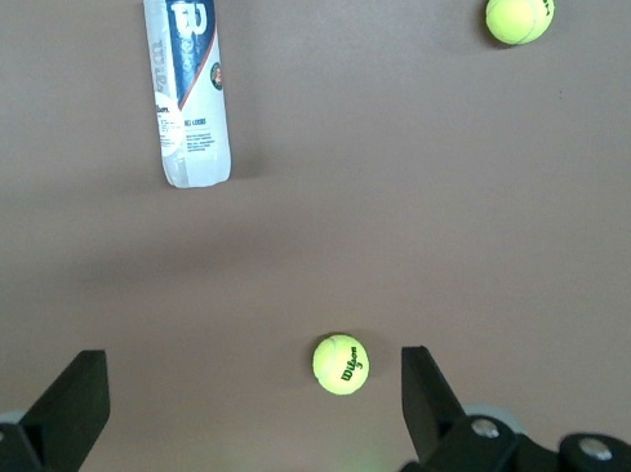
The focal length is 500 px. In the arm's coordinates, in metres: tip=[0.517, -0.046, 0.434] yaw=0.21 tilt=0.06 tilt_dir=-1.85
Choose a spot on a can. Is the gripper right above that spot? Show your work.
Can: at (180, 10)
Going straight down, the gripper lands at: (286, 162)
Gap right in the image: about -0.099 m
Gap up in the image: about 0.163 m
Image right, in the arm's axes = (cos(yaw), sin(yaw)) = (cos(0.21), sin(0.21)) = (0.978, 0.208)
Image up, in the arm's axes = (-sin(yaw), cos(yaw)) = (-0.208, 0.978)
Move = gap right * image right + gap up * image up = -0.099 * (0.978, 0.208) + 0.163 * (-0.208, 0.978) = (-0.131, 0.139) m
Target = tip + move = (0.517, -0.046) + (-0.131, 0.139) = (0.386, 0.093) m
Length of the move = sqrt((-0.131)^2 + 0.139^2) = 0.191 m
Lined up (within 0.02 m)? 0.191 >= 0.02, so no
